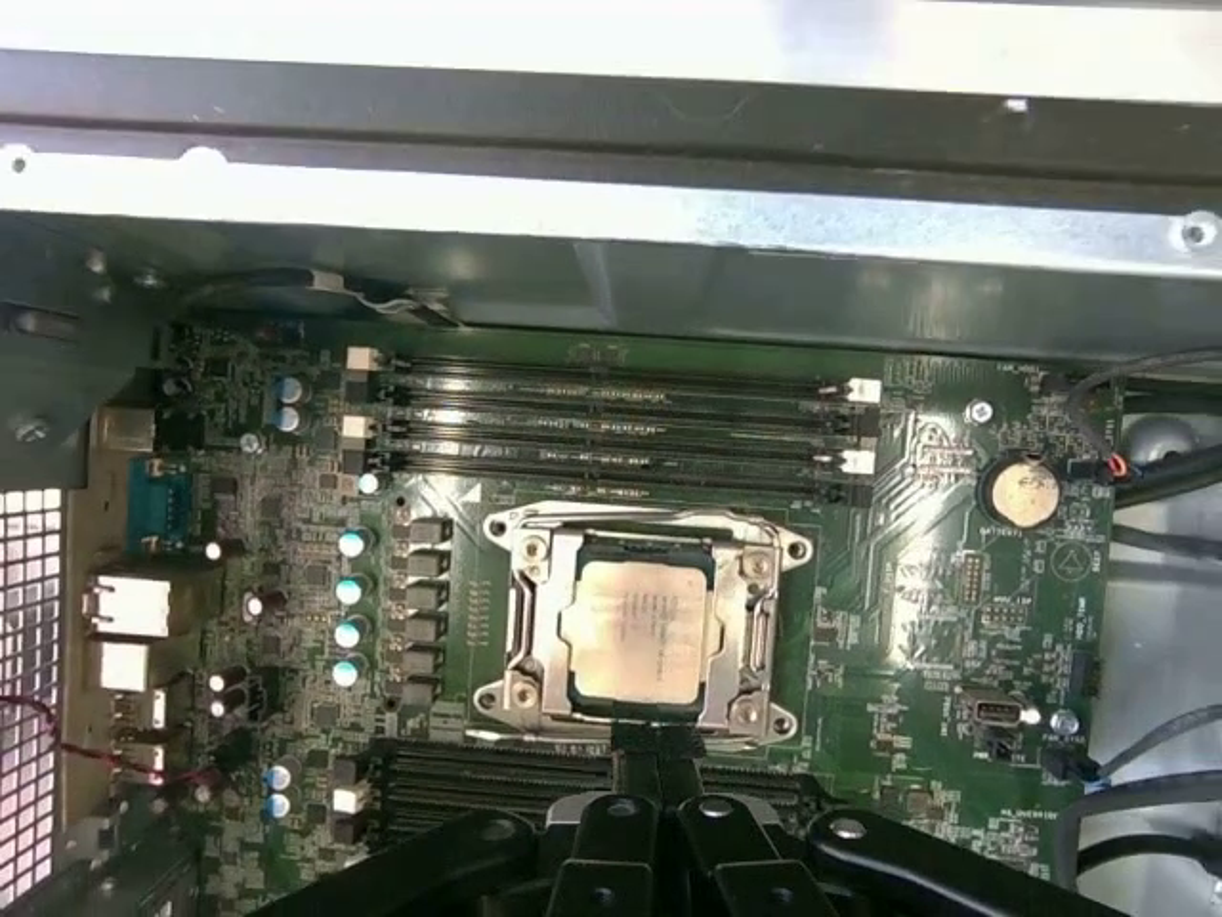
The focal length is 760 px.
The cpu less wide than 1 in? no
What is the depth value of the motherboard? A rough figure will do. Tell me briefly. Estimated at 9 in.
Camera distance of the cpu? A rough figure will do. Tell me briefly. 9 in or so.
